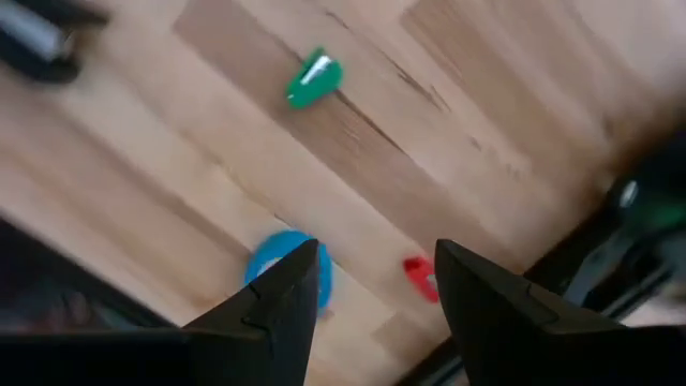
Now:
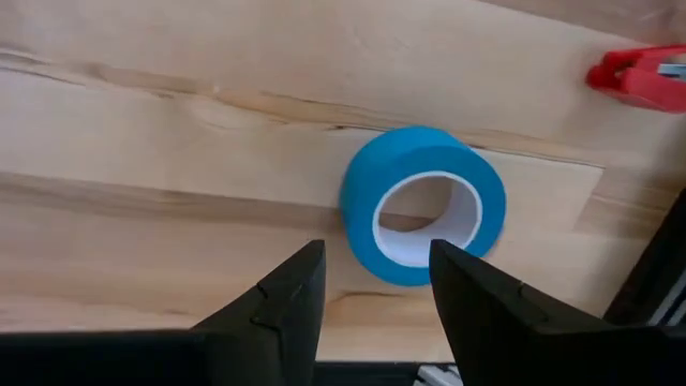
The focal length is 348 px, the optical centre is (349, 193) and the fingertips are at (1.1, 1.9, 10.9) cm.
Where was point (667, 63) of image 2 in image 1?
[431, 274]
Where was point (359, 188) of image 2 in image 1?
[268, 250]
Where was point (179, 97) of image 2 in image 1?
[211, 163]
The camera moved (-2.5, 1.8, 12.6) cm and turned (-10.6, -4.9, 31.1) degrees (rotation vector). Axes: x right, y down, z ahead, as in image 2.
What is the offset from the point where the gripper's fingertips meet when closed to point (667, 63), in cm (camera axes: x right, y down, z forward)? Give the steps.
Same point in image 1: (431, 274)
Lens distortion: small
Corrected for the turn = (431, 274) rotated by (10.6, 4.9, -31.1) degrees = (474, 150)
Disparity in x = 474 − 667 = -193 px
Pixels from centre = 474 − 349 = 125 px
Depth = (focal length × move right − pixels from centre × move ahead) ÷ disparity = (348 × (-2.5) − 125 × 12.6) ÷ (-193) = (-870 − 1575) ÷ (-193) = -2445 ÷ (-193) = 12.7 cm
Right of the camera = (x − centre x) × depth ÷ focal length = (667 − 349) × 12.7 ÷ 348 = 11.6 cm
Down from the camera = (y − centre y) × depth ÷ focal length = (63 − 193) × 12.7 ÷ 348 = -4.7 cm
Offset = (right, down, depth) − fingertips = (11.6, -4.7, 12.7) − (1.1, 1.9, 10.9) = (10.5, -6.6, 1.8) cm
If I closed now, would that point be between the fingertips? no
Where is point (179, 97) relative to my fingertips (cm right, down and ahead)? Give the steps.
Same point in image 1: (211, 163)
Lens distortion: small
Corrected for the turn = (211, 163) rotated by (10.6, 4.9, -31.1) degrees = (229, 169)
Disparity in y = 169 − 97 = 72 px
Pixels from centre = 169 − 193 = -24 px
Depth = (focal length × move down − pixels from centre × move ahead) ÷ disparity = (348 × 1.8 − (-24) × 12.6) ÷ 72 = (626.4 − (-302.4)) ÷ 72 = 928.8 ÷ 72 = 12.9 cm
Right of the camera = (x − centre x) × depth ÷ focal length = (179 − 349) × 12.9 ÷ 348 = -6.3 cm
Down from the camera = (y − centre y) × depth ÷ focal length = (97 − 193) × 12.9 ÷ 348 = -3.6 cm
Offset = (right, down, depth) − fingertips = (-6.3, -3.6, 12.9) − (1.1, 1.9, 10.9) = (-7.4, -5.5, 2.0) cm
If I closed now, would that point be between the fingertips? no
